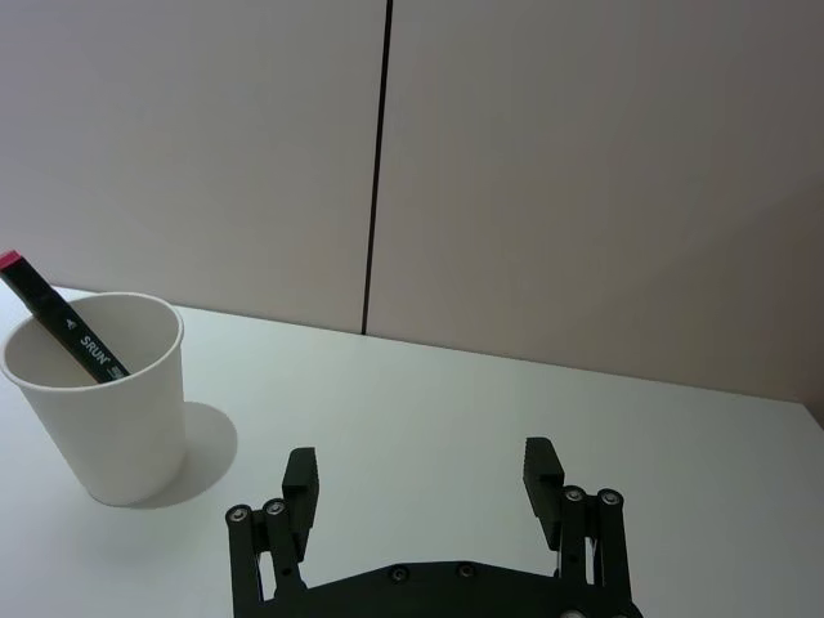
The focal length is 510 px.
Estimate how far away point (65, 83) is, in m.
0.382
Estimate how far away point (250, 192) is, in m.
0.418
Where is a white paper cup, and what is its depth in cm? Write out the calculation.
Pixel: (116, 430)
Opposite edges: (50, 434), (181, 343)
Apparent size = sqrt((181 - 50)^2 + (434 - 343)^2) = 160 px
Actual size: about 8.3 cm
Depth = focal length * actual size / apparent size = 510 * 8.3 / 160 = 26.5 cm
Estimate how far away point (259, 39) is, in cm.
34.8
